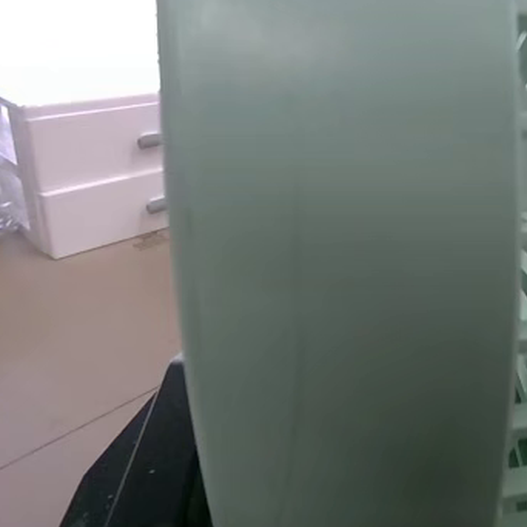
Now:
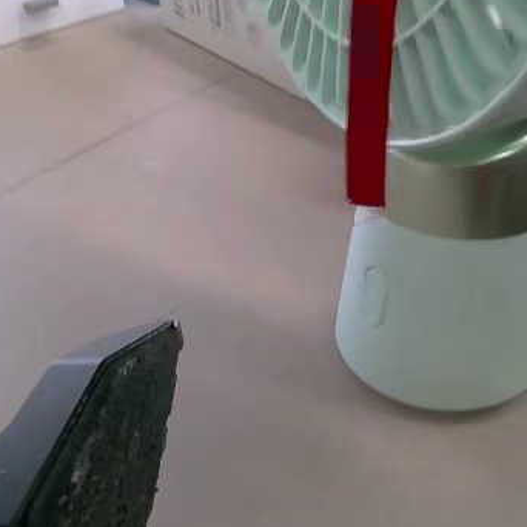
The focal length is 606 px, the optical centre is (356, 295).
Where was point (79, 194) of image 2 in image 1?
hidden
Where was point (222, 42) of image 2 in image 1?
hidden
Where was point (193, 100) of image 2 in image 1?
hidden
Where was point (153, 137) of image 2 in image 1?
hidden
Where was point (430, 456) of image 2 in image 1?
out of view
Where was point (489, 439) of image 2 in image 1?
out of view
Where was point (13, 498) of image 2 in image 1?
on the gripper
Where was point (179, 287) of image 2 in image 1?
out of view
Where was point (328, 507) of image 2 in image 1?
out of view
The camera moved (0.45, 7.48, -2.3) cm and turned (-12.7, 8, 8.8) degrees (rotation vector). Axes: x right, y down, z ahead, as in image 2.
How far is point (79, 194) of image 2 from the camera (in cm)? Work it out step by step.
Match in image 1: hidden, so can't triangulate
Depth ≈ 28.6 cm
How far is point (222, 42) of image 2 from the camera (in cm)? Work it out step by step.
Match in image 1: hidden, so can't triangulate
Depth ≈ 41.7 cm
